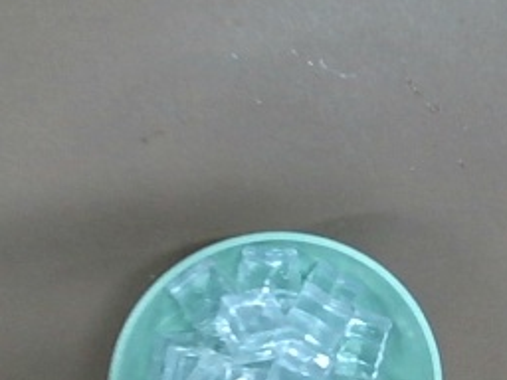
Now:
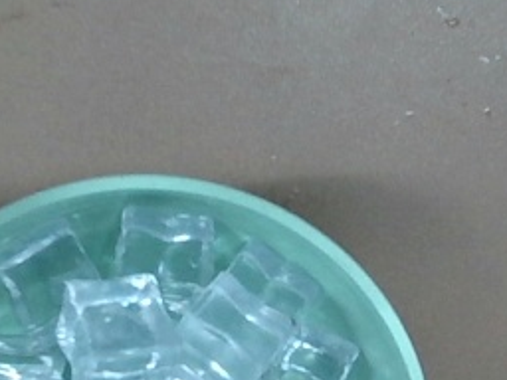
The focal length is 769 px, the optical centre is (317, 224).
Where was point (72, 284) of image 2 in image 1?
[223, 297]
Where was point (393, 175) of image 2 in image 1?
[403, 208]
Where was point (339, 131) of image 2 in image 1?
[367, 184]
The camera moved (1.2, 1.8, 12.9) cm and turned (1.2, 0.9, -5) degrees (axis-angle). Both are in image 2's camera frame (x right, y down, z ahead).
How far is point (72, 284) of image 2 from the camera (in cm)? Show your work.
Match in image 1: (223, 297)
Lens distortion: small
Without the rotation = (223, 297) rotated by (-1.2, -0.9, 5) degrees = (204, 304)
Parallax in x = 204 - 72 = 132 px
Pixels from centre = 204 - 317 = -113 px
Depth = (focal length * move right - pixels from centre * move ahead) / parallax = (769 * 1.2 - (-113) * 12.9) / 132 = (922.8 - (-1457.7)) / 132 = 2380.5 / 132 = 18.0 cm
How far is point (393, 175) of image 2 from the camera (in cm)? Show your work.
Match in image 1: (403, 208)
Lens distortion: small
Without the rotation = (403, 208) rotated by (-1.2, -0.9, 5) degrees = (391, 231)
Parallax in y = 231 - 175 = 56 px
Pixels from centre = 231 - 224 = 7 px
Depth = (focal length * move down - pixels from centre * move ahead) / parallax = (769 * 1.8 - 7 * 12.9) / 56 = (1384.2 - 90.3) / 56 = 1293.9 / 56 = 23.1 cm
